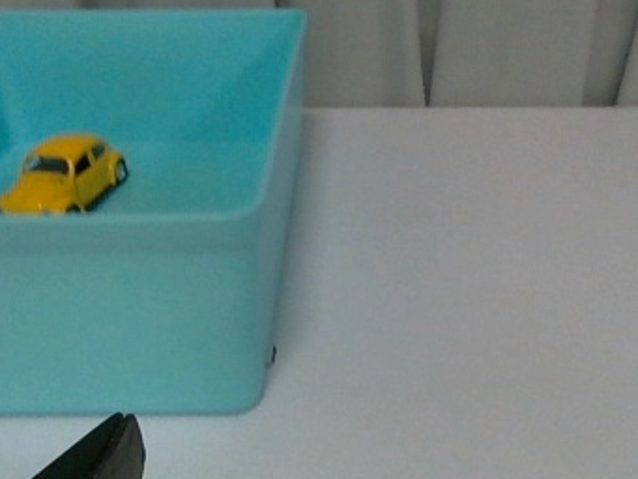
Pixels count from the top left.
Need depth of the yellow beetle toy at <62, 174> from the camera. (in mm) Approximately 494 mm.
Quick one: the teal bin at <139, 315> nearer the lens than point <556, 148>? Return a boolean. true
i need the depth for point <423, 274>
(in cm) Somewhere near 44.2 cm.
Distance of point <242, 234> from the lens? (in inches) Maybe 11.1 in.
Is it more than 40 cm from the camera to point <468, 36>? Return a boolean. true
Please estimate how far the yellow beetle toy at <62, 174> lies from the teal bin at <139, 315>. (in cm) That's roughly 22.3 cm.
